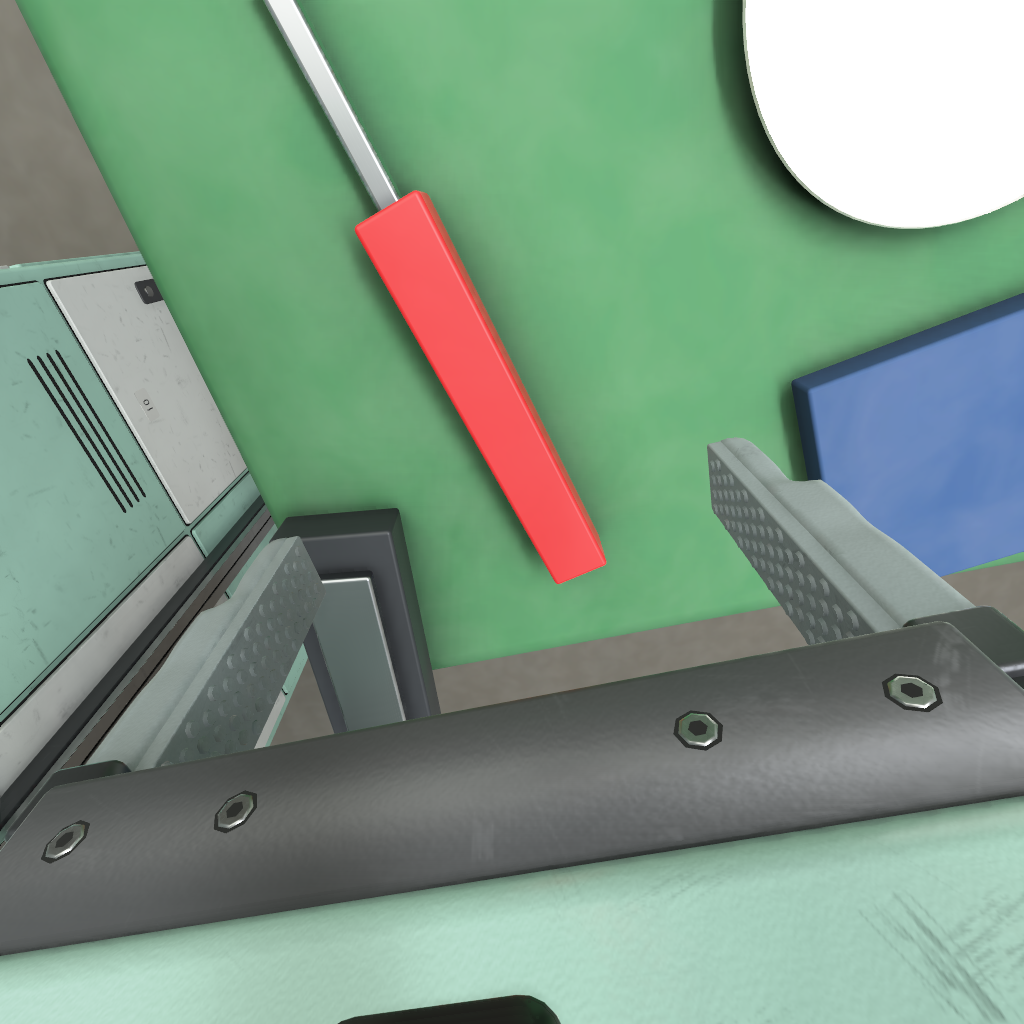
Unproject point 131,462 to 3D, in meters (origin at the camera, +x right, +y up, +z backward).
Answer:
(-0.376, 0.049, -0.550)

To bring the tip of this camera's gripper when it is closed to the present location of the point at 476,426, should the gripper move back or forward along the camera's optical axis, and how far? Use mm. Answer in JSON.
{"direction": "forward", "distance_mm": 87}

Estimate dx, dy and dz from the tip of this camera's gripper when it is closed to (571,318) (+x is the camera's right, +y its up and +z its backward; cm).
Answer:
(2.8, 8.8, -9.3)

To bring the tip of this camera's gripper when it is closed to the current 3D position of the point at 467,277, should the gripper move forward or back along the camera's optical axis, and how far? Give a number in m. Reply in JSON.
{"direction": "forward", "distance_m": 0.074}

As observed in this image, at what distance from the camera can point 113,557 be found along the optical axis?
50.5 centimetres

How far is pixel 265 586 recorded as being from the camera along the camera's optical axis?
0.13m

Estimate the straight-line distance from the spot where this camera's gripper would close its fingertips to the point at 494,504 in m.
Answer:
0.14

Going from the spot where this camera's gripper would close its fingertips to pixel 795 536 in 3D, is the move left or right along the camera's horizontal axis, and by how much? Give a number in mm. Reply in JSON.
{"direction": "right", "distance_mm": 53}

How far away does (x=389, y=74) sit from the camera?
204 mm

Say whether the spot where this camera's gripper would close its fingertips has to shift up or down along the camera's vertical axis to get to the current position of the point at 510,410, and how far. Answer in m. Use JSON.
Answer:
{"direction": "up", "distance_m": 0.046}

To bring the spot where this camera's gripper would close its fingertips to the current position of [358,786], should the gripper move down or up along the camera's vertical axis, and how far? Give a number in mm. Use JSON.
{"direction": "down", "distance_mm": 27}

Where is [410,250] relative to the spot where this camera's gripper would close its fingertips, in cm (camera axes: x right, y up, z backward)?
(-3.6, 10.0, -5.4)

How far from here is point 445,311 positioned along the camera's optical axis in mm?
217

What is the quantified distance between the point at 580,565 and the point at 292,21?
23.5cm

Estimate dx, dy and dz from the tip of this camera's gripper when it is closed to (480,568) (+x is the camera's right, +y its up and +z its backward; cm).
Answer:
(-1.5, -2.8, -15.5)

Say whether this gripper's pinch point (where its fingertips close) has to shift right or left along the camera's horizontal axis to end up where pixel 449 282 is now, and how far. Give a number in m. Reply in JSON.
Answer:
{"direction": "left", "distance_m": 0.022}

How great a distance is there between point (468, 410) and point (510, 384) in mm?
21

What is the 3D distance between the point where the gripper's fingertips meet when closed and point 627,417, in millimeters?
137

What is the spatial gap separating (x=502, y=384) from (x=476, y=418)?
18 mm

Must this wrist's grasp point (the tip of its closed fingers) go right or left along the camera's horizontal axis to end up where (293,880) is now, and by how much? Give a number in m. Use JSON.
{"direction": "left", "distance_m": 0.019}
